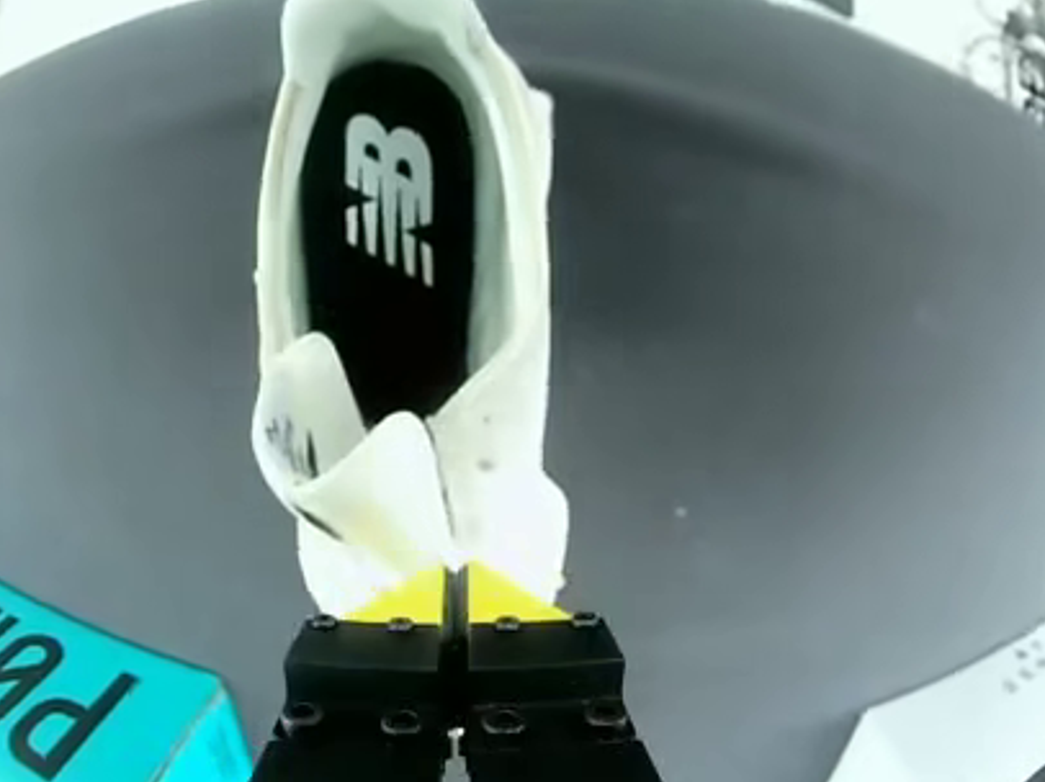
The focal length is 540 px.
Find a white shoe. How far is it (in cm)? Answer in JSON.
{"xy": [402, 235], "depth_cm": 18.3}
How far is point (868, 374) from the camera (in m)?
0.210
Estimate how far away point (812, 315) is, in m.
0.210
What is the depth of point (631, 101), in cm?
20.5
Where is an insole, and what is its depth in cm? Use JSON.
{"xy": [387, 178], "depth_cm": 17.7}
